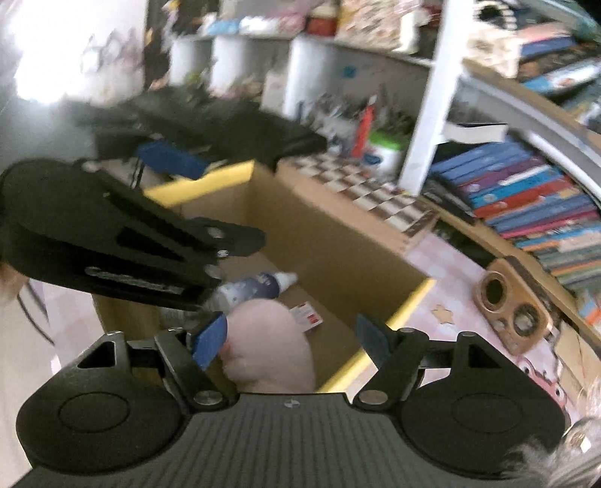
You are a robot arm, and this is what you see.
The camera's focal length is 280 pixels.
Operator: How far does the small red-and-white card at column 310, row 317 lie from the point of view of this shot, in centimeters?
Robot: 28.7
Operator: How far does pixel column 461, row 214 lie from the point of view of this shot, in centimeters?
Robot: 46.9
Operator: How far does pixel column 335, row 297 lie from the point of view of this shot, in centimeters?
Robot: 29.6
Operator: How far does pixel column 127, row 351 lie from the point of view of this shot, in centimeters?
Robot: 7.2
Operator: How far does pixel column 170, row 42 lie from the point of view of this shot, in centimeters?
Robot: 137.5
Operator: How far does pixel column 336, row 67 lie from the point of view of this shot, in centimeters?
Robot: 73.8
